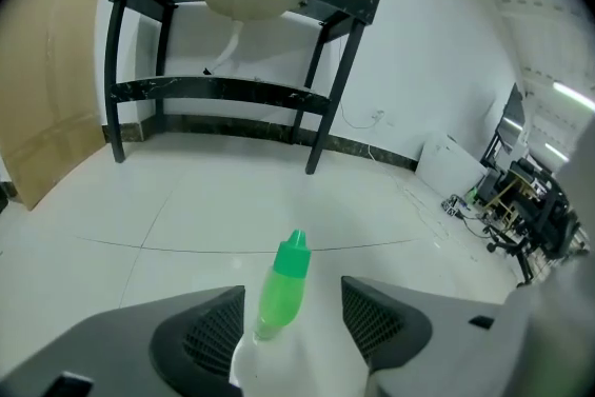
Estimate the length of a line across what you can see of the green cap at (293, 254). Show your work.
Actual span ≈ 4.0 cm
Opposite edges: (287, 276), (301, 231)
Span in pixels = √((301 - 287)² + (276 - 231)²) = 47 px
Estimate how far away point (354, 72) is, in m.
0.82
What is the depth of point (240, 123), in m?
0.93
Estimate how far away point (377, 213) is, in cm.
63.3
